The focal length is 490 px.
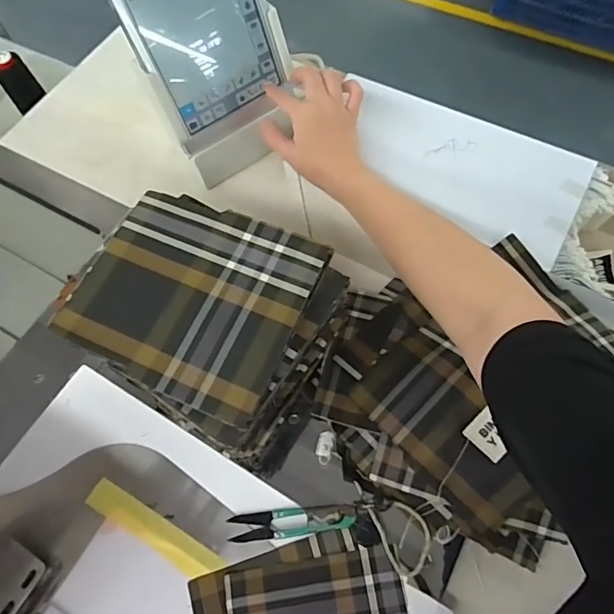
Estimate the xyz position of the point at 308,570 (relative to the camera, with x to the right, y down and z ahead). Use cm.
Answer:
(0.1, 21.2, 39.2)

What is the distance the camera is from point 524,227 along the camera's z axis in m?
0.500

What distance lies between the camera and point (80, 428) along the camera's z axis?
451 mm

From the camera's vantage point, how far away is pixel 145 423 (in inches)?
17.50

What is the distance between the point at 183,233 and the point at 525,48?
2101 millimetres

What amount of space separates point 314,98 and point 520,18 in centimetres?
181.6

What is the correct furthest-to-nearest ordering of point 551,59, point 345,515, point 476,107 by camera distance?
point 476,107, point 551,59, point 345,515

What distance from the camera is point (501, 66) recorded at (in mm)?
2057

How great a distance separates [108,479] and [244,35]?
462 millimetres

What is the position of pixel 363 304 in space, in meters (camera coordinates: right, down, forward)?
(0.057, -0.002, 0.490)

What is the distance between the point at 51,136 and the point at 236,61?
289 millimetres

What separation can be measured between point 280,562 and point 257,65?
1.637ft

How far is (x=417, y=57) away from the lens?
218.8 cm

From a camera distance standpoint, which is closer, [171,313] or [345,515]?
[171,313]

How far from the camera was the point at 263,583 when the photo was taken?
389 mm

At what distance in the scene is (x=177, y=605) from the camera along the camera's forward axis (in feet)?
1.264

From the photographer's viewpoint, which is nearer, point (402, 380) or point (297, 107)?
point (402, 380)

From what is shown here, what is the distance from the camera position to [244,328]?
1.168 feet

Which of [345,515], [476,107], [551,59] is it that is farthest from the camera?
[476,107]

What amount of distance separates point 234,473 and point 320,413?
91 mm

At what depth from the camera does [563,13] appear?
1.758 meters

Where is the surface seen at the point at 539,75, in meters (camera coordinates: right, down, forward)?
(0.972, -0.967, 2.033)

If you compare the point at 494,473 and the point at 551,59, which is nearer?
the point at 494,473
